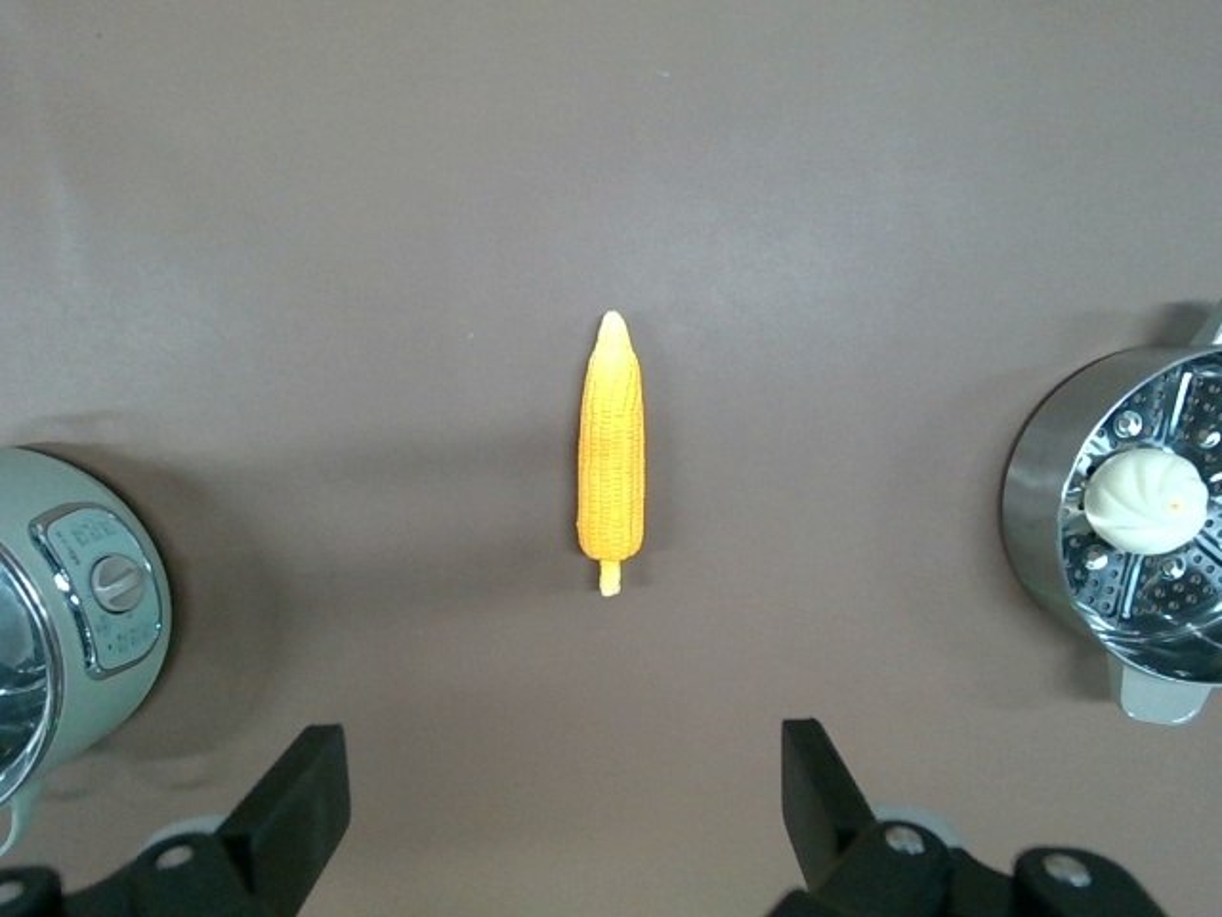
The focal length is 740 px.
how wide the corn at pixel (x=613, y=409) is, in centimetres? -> The corn at pixel (x=613, y=409) has a width of 4.6cm.
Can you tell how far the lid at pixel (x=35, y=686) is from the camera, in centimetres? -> The camera is separated from the lid at pixel (x=35, y=686) by 47.0cm.
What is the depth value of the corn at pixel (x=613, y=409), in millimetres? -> The camera is separated from the corn at pixel (x=613, y=409) by 514mm.
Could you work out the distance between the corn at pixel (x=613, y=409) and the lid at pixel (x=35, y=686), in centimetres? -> distance from the corn at pixel (x=613, y=409) to the lid at pixel (x=35, y=686) is roughly 41.5cm
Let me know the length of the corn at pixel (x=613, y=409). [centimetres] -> In the real world, the longest dimension of the corn at pixel (x=613, y=409) is about 20.6cm.
